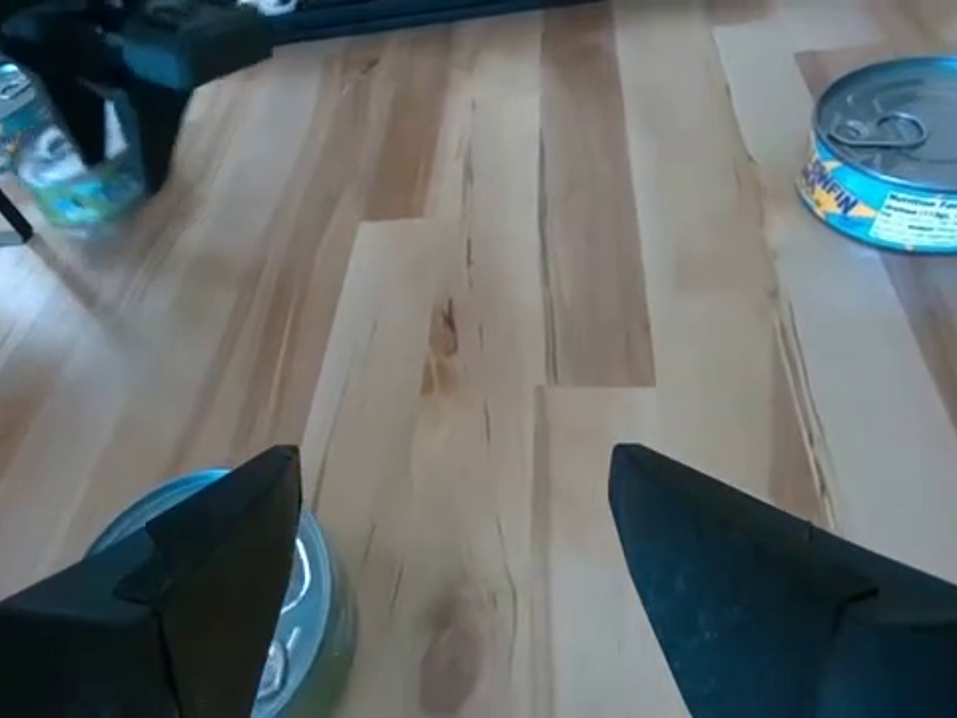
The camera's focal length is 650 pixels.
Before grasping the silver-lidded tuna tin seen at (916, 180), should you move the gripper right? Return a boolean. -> true
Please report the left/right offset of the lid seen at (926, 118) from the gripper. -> right 0.19 metres
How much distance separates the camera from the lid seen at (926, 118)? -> ~0.25 metres
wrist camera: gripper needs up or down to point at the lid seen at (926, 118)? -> up
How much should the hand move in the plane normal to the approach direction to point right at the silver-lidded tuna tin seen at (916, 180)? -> right 0.17 metres, up 0.04 metres
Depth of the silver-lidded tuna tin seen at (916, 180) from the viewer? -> ~0.23 metres
